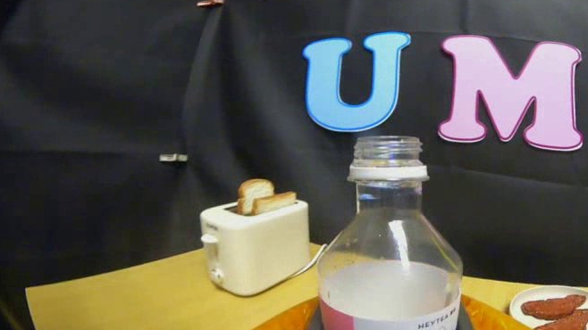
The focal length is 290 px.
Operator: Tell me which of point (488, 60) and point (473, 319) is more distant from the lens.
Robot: point (488, 60)
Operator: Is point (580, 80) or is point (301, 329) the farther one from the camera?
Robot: point (580, 80)
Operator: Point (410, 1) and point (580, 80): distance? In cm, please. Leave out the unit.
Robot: 51.5
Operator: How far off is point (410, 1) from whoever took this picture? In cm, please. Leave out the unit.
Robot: 65.2
